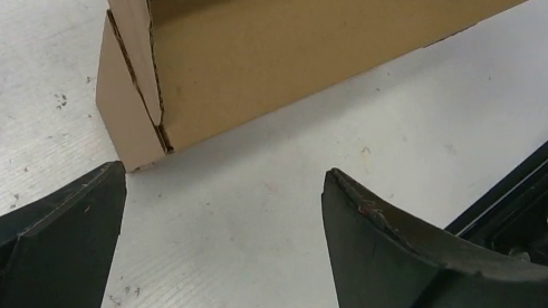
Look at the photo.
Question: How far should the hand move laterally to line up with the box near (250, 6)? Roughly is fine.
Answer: right 10 mm

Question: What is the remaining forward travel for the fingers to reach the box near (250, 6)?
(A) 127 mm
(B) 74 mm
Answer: (B) 74 mm

